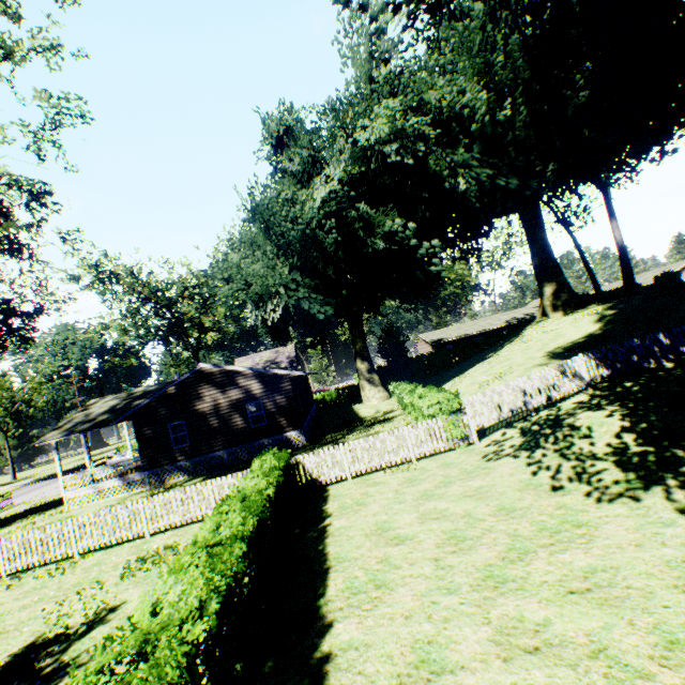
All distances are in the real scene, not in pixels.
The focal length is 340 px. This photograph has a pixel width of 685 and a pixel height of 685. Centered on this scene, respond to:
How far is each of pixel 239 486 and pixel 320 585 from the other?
2.88m

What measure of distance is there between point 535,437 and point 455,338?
4787 centimetres

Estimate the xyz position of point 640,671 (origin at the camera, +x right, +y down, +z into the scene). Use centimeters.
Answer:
(330, 364, 379)

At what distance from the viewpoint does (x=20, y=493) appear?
120 ft

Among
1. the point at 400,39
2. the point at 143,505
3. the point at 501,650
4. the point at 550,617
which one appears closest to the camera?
the point at 501,650

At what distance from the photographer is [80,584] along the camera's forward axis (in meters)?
9.88

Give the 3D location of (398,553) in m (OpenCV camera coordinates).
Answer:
(1.19, 4.48, 7.26)

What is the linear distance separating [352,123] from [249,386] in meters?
18.6

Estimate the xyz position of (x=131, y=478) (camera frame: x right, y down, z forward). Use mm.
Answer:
(-13260, 8560, 21484)

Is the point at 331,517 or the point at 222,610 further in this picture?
the point at 331,517

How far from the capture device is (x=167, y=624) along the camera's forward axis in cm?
401

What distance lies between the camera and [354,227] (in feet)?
71.4

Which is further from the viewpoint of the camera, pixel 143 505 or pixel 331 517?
pixel 143 505

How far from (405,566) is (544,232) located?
29.7m

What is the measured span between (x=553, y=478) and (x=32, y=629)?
1316 cm

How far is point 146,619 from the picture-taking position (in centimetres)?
429

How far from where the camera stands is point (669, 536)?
570cm

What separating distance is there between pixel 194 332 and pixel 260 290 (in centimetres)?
1737

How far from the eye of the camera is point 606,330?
2098cm

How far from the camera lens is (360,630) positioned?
5430 millimetres

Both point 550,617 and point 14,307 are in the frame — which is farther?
point 14,307

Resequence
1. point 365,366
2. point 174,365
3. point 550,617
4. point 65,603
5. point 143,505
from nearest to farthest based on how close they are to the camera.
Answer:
point 550,617 < point 65,603 < point 143,505 < point 365,366 < point 174,365

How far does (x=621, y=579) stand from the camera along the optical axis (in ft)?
16.7
